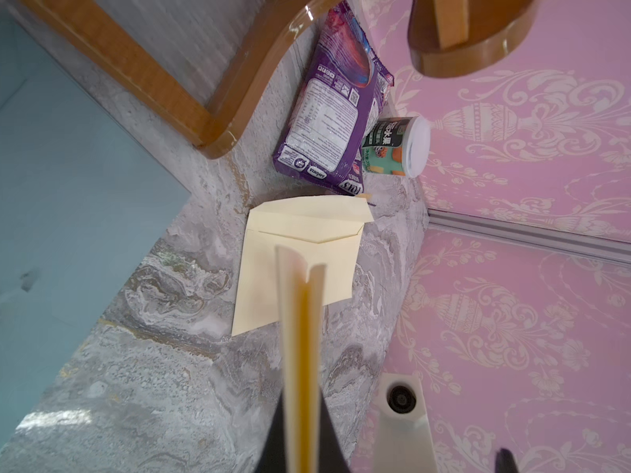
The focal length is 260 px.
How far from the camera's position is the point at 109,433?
0.175 metres

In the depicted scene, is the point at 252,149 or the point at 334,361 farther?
the point at 334,361

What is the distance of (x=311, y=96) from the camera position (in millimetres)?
238

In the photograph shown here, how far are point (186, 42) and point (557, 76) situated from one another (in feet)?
1.292

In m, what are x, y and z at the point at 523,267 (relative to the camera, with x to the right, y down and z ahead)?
(0.461, 0.065, 0.618)

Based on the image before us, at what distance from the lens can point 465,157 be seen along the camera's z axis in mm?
497

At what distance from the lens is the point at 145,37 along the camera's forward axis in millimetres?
146

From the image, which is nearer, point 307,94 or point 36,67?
point 36,67

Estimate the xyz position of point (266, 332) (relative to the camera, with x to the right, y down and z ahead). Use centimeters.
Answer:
(-5.3, 9.6, 28.1)

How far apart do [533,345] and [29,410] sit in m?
0.743

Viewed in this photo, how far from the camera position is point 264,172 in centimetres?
23.8

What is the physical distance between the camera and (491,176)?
0.517 meters

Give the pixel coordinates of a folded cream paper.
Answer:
[301, 328]

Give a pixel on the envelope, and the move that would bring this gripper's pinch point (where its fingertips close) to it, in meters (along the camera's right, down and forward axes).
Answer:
(265, 278), offset (-0.045, -0.010, 0.167)

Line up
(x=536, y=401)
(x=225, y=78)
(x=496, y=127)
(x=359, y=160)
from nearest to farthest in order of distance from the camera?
(x=225, y=78), (x=359, y=160), (x=496, y=127), (x=536, y=401)

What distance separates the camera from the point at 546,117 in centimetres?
36.7

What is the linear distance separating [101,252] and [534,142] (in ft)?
1.760

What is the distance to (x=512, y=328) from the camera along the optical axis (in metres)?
0.591

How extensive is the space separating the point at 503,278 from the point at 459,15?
68.2cm
